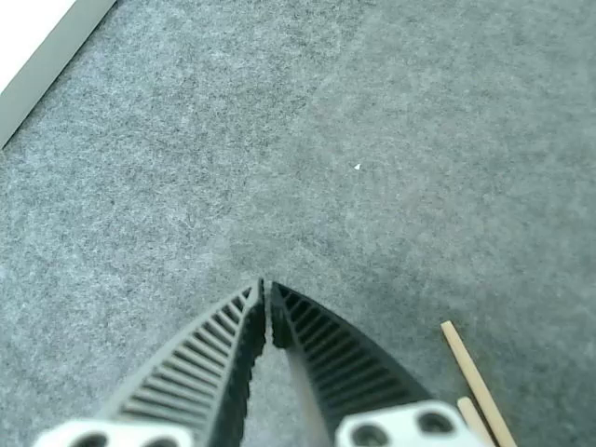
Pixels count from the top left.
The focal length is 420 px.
### Can you tell me which is farther away, the point at x=283, y=296 or the point at x=572, y=358?
Options: the point at x=283, y=296 | the point at x=572, y=358
the point at x=572, y=358

### Can you tell me which is farther away, the point at x=400, y=217 or the point at x=346, y=46?
Options: the point at x=346, y=46 | the point at x=400, y=217
the point at x=346, y=46

### How far does the camera sit from the point at x=397, y=109?
Options: 21 inches | 13 inches | 8 inches
8 inches

